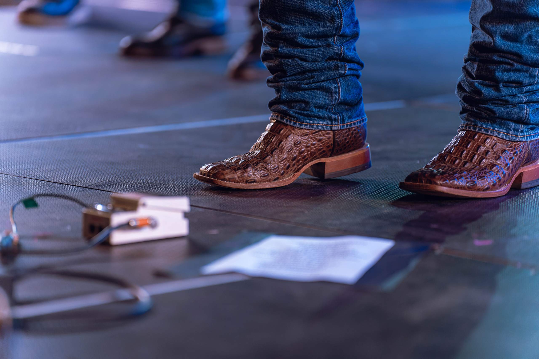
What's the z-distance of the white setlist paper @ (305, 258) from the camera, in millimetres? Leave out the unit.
1300
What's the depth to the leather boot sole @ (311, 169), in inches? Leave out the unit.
68.1
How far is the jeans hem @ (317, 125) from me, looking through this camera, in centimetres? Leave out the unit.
168.9
